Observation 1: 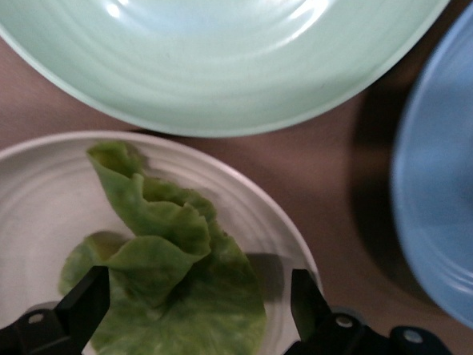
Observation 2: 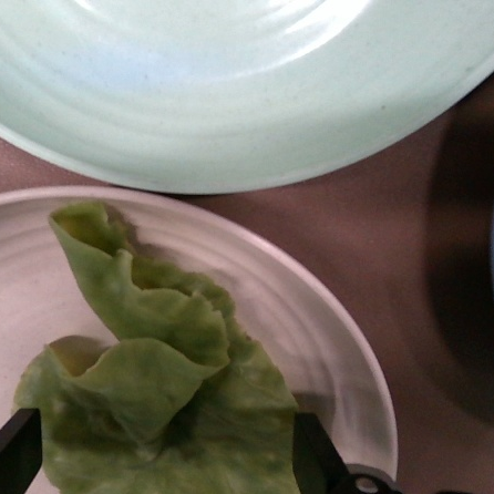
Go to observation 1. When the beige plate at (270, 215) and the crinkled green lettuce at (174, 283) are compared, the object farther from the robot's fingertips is the beige plate.
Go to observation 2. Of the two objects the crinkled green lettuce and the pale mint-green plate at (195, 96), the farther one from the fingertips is the pale mint-green plate.
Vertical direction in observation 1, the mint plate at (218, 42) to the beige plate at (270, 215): down.
